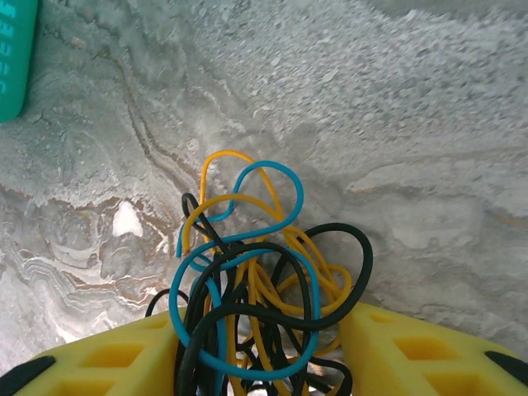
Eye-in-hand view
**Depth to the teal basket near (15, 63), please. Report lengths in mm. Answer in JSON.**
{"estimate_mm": 187}

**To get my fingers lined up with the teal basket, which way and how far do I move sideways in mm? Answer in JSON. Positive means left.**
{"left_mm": 147}

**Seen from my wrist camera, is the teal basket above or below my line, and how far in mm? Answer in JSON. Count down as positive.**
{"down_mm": -63}

